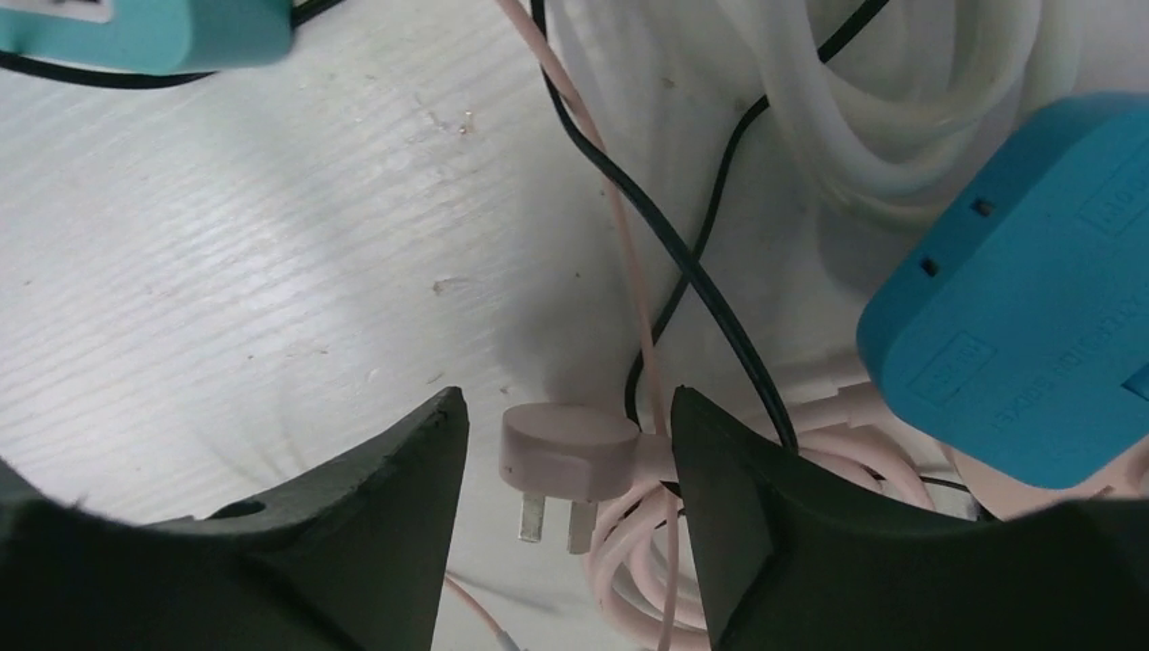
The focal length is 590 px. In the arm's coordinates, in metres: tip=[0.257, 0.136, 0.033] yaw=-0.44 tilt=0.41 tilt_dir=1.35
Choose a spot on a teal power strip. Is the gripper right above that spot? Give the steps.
Teal power strip: pixel (157, 37)
Where the gripper would land: (577, 364)
Offset right in the image ≈ -0.072 m
Offset up in the image ≈ 0.083 m
Image right, in the arm's axes = (cos(yaw), sin(yaw)) = (cos(-0.44), sin(-0.44)) = (0.905, -0.426)
Image up, in the arm's axes = (-sin(yaw), cos(yaw)) = (0.426, 0.905)
Move = offset right × image right + offset up × image up = -0.072 × (0.905, -0.426) + 0.083 × (0.426, 0.905) = (-0.030, 0.106) m
Goal = tip + move = (0.257, 0.136) + (-0.030, 0.106) = (0.227, 0.242) m
Length of the move = √((-0.030)² + 0.106²) = 0.110 m
Lined up (within 0.02 m)? 0.110 ≥ 0.02, so no
